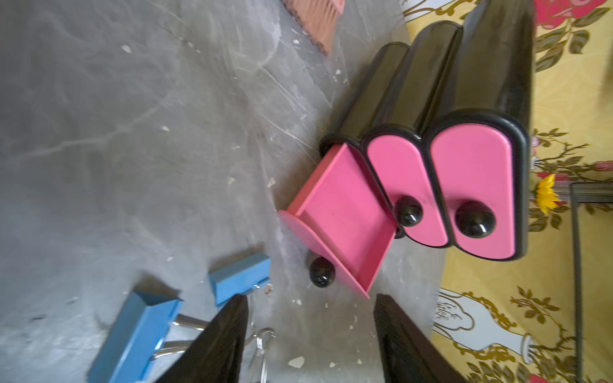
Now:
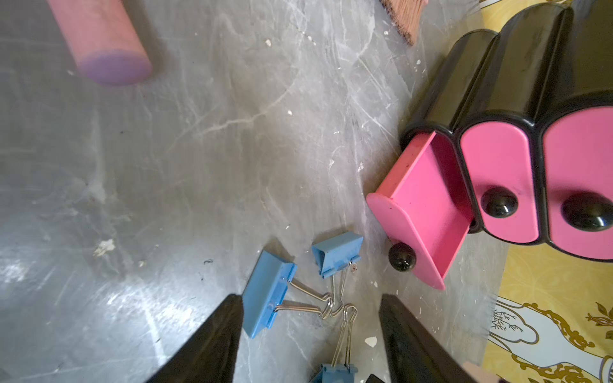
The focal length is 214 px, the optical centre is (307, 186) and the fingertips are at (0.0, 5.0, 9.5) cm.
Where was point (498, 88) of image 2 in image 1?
[398, 102]
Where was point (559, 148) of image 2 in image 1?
[446, 161]
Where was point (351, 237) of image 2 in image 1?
[256, 261]
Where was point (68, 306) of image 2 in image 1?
out of view
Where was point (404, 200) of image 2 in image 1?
[324, 212]
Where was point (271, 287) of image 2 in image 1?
[131, 337]
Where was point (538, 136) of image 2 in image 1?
[426, 149]
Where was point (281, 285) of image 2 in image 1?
[157, 328]
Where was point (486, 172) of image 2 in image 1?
[394, 182]
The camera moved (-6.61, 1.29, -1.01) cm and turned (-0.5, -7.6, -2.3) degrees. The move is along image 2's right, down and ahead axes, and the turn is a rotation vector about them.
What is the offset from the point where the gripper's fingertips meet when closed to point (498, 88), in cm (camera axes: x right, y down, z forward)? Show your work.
Match in image 1: (398, 102)
Lens distortion: small
Without the rotation = (398, 102) rotated by (0.5, 7.6, 2.3) degrees = (438, 98)
Shift in x = 438 - 498 = -60 px
Pixels from centre = 438 - 307 = 131 px
Depth = (focal length * move right - pixels from centre * move ahead) / shift = (214 * (-6.61) - 131 * (-1.01)) / (-60) = (-1414.54 - (-132.31)) / (-60) = -1282.23 / (-60) = 21.4 cm
Right of the camera: about 19.1 cm
Down from the camera: about -9.1 cm
From the fingertips = (right, down, depth) - fingertips = (19.1, -9.1, 21.4) - (0.0, 5.0, 9.5) = (19.1, -14.1, 11.9) cm
Would the fingertips close on that exact spot? no
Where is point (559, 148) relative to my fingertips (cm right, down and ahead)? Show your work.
Match in image 1: (446, 161)
Lens distortion: small
Without the rotation = (446, 161) rotated by (0.5, 7.6, 2.3) degrees = (492, 163)
Shift in x = 492 - 559 = -67 px
Pixels from centre = 492 - 307 = 185 px
Depth = (focal length * move right - pixels from centre * move ahead) / shift = (214 * (-6.61) - 185 * (-1.01)) / (-67) = (-1414.54 - (-186.85)) / (-67) = -1227.69 / (-67) = 18.3 cm
Right of the camera: about 21.6 cm
Down from the camera: about -3.0 cm
From the fingertips = (right, down, depth) - fingertips = (21.6, -3.0, 18.3) - (0.0, 5.0, 9.5) = (21.6, -8.0, 8.8) cm
Would the fingertips close on that exact spot? no
